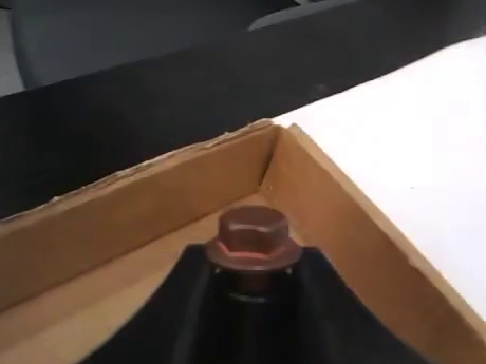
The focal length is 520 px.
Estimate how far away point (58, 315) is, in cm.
18.1
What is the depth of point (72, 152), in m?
0.23
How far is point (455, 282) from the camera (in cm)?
21.5
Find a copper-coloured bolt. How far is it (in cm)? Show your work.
Pixel: (254, 243)
Edges: (215, 239), (292, 239)
Size in pixels = 292 - 215 = 77 px
Real size ≈ 1.6 cm
Depth = focal length · real size / size in pixels = 520 · 1.6 / 77 = 10.8 cm
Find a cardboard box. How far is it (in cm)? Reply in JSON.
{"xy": [12, 303], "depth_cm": 17.9}
